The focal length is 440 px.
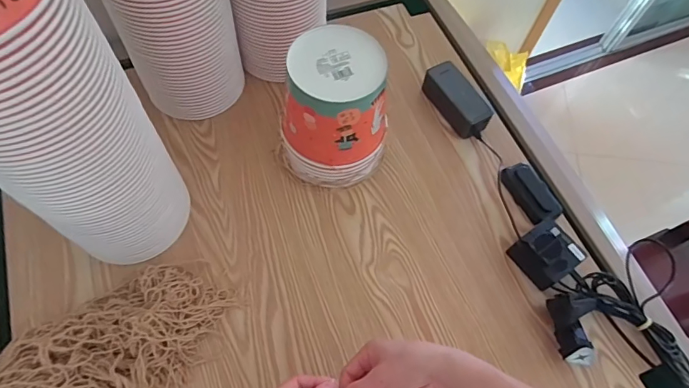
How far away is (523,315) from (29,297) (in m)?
0.683

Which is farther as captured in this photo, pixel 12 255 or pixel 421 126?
pixel 421 126

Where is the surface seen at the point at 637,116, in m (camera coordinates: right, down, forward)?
(1.192, -0.317, 1.810)

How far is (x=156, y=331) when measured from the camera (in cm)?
53.7

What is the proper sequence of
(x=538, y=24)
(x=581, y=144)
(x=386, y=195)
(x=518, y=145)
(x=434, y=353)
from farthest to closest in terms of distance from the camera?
(x=581, y=144)
(x=538, y=24)
(x=518, y=145)
(x=386, y=195)
(x=434, y=353)

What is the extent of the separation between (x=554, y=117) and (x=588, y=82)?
195 mm

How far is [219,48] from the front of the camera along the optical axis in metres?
0.662

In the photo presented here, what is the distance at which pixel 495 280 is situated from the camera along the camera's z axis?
655 mm

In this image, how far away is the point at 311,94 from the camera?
54.8 centimetres

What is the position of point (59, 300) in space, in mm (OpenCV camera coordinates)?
(-387, 145, 604)

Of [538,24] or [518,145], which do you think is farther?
[538,24]

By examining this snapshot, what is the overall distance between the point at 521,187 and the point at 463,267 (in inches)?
6.40

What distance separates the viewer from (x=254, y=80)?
0.795m

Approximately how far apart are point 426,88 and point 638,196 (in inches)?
59.88

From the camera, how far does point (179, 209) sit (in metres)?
0.631

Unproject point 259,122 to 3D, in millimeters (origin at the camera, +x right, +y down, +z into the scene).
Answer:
(-142, -119, 747)

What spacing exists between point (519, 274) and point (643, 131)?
1.540m

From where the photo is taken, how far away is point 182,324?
562 millimetres

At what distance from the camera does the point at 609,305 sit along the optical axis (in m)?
0.629

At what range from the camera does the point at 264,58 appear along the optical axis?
0.748 metres

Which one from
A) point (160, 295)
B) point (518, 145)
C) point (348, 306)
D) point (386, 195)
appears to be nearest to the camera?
point (160, 295)

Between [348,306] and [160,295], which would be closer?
[160,295]

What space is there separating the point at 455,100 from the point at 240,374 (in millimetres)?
528
